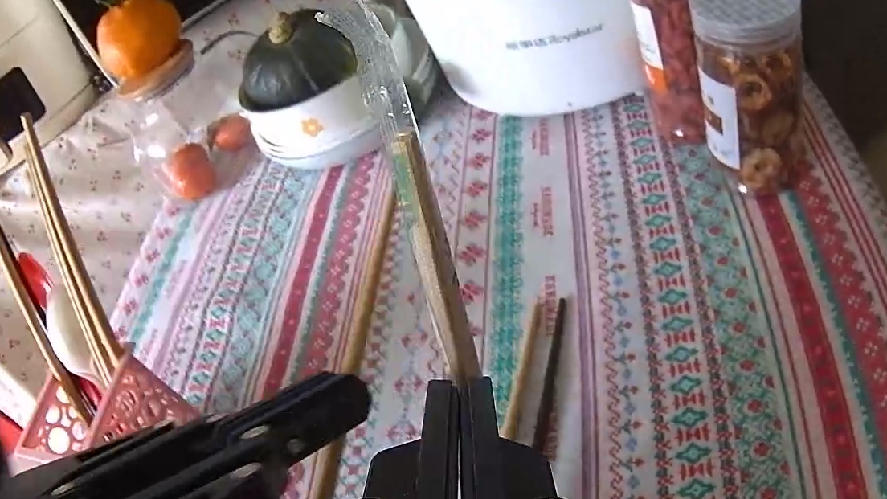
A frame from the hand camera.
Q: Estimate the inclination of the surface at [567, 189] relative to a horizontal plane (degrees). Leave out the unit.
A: 0
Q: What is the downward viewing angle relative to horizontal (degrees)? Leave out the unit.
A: 44
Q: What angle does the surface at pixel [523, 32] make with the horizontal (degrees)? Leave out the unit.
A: 89
